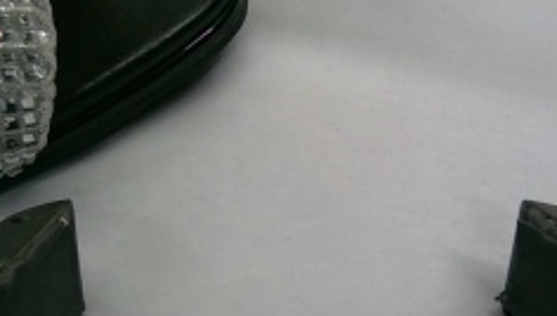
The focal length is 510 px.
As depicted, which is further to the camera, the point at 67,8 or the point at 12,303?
the point at 67,8

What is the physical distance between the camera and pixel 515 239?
0.286ft

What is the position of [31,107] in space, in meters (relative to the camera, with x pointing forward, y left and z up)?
(0.092, 0.045, 0.009)

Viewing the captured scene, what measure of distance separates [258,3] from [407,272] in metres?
0.092

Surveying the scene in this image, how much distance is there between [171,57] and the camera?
12.2 centimetres

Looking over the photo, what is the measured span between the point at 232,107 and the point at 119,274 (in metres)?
0.052

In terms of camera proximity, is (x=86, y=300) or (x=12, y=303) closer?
(x=12, y=303)

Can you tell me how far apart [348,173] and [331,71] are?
0.109 ft

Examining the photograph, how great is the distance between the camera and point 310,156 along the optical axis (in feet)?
0.415

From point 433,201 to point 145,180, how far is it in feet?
0.222

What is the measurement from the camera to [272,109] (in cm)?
13.4

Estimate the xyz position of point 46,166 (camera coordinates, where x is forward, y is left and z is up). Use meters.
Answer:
(0.114, 0.053, -0.002)

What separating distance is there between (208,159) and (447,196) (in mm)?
57

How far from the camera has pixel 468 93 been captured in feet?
0.464

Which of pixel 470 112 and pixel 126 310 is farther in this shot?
pixel 470 112

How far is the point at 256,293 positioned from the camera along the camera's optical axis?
0.105m

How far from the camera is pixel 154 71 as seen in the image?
120 millimetres

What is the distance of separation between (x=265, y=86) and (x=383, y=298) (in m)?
0.064

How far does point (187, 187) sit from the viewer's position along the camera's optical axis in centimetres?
11.9

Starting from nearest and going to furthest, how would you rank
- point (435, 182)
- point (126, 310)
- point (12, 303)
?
point (12, 303) < point (126, 310) < point (435, 182)

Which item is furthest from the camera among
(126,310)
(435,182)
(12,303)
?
(435,182)

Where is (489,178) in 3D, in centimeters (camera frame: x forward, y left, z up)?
(12.6, -5.0, -0.5)

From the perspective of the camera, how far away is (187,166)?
123 millimetres
